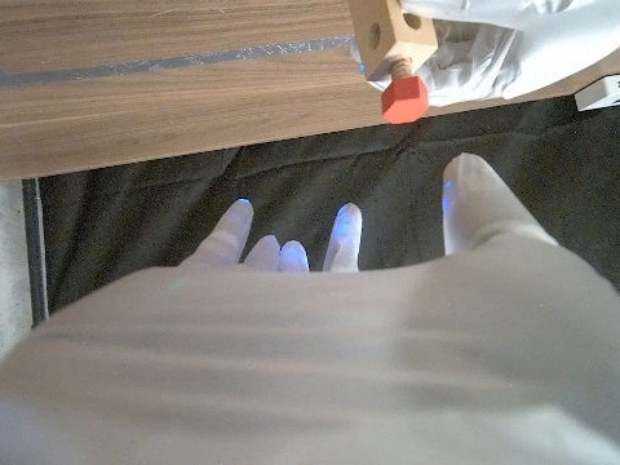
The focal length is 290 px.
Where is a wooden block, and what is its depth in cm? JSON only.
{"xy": [394, 34], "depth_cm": 14.2}
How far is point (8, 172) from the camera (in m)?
0.50
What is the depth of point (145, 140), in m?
0.49
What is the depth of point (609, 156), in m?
0.76
